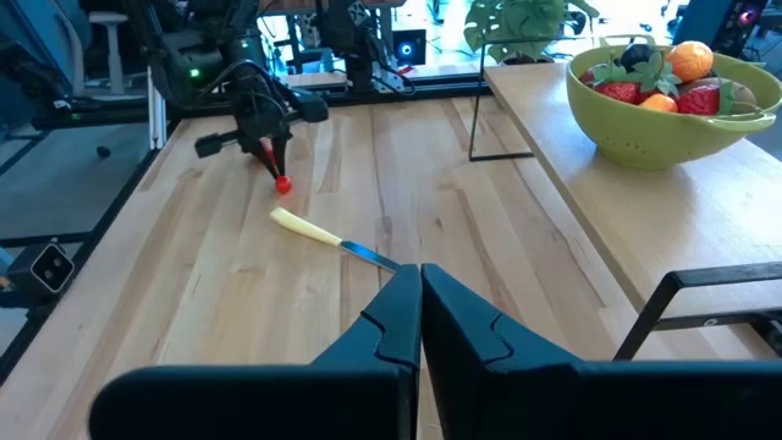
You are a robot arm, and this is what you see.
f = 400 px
[INFO] the green bowl near (650, 139) forward offset from the jaw tips along the gripper's pointing direction: 19.3 centimetres
[INFO] TCP advance needed to reach the orange fruit near (690, 56): 21.8 centimetres
[INFO] lateral move to align with the berry near (699, 102): 20.6 centimetres to the right
[INFO] wrist-cam vertical offset from the gripper axis to the orange fruit near (690, 56): 6.6 centimetres up
[INFO] tool tip to the knife near (295, 224): 42.3 centimetres
